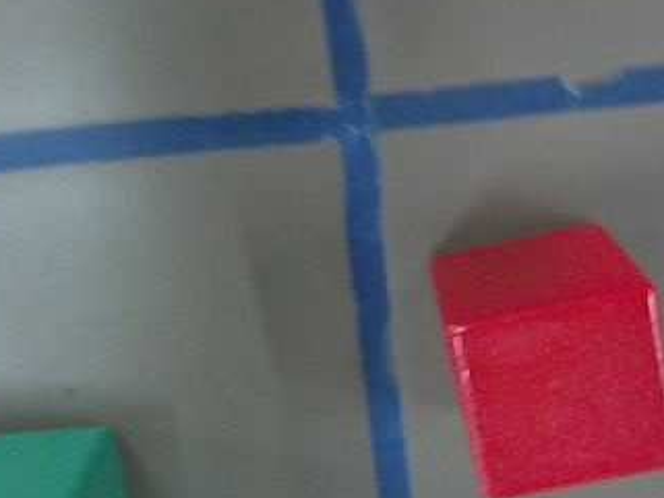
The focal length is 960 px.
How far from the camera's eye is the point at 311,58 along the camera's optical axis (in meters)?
0.25

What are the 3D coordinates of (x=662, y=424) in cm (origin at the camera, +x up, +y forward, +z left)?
(-4.1, 22.1, -7.7)

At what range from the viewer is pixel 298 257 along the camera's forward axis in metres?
0.27

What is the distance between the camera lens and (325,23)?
0.25 meters

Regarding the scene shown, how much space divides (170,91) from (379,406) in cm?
10.7

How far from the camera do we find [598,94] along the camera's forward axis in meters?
0.26

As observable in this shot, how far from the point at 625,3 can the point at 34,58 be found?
0.16m

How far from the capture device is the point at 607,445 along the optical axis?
0.733 feet

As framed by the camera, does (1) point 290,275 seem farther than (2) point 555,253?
Yes

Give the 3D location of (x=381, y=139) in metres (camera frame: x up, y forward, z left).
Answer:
(0.030, 0.259, -0.013)

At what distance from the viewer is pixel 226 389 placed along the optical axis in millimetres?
279

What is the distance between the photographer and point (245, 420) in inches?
11.09

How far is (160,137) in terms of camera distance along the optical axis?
0.26m

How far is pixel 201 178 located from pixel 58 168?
0.126ft

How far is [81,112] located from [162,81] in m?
0.02

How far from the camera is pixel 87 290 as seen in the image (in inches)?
10.69

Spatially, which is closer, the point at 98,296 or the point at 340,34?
the point at 340,34

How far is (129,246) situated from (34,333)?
0.123ft

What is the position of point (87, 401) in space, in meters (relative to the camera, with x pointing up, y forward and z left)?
(-0.044, 0.281, 0.070)

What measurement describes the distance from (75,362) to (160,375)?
0.079 ft
